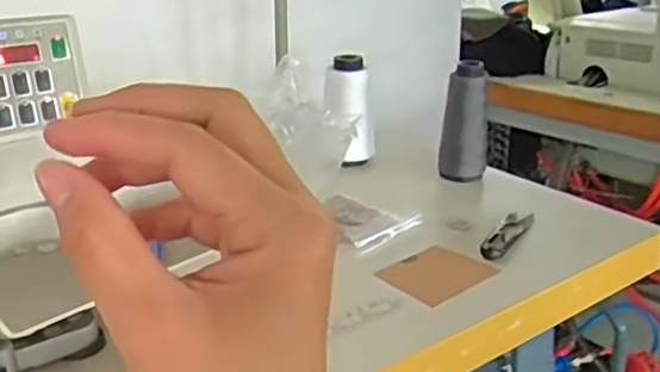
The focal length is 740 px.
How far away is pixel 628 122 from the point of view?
107.8 centimetres

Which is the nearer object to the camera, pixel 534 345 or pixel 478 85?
pixel 478 85

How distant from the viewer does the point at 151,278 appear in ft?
0.657

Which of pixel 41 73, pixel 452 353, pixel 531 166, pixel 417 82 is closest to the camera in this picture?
pixel 41 73

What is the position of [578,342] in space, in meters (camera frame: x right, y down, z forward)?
(0.404, 0.255, 1.220)

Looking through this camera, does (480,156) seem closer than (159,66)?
Yes

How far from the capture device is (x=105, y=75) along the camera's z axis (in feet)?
3.124

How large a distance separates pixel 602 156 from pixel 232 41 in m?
0.634

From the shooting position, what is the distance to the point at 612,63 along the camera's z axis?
1.179 m

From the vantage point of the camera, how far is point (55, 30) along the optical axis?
1.420ft

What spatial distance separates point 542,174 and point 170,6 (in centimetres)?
79.9

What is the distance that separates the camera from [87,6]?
92.7 centimetres

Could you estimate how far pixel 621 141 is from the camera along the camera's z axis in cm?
114.0

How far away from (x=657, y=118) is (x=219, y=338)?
0.962 m

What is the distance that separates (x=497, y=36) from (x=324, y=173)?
2.798 feet

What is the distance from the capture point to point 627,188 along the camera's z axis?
1238 mm

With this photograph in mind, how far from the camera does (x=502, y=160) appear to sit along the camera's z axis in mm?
1441

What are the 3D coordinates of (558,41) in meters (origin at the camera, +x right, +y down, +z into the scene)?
(0.387, -0.246, 1.273)

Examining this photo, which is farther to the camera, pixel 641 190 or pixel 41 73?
pixel 641 190

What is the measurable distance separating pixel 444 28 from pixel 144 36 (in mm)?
493

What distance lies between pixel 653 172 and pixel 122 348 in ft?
3.569

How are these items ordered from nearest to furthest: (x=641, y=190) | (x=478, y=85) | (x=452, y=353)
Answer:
(x=452, y=353) → (x=478, y=85) → (x=641, y=190)

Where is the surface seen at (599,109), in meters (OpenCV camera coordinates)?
(0.392, -0.112, 1.093)
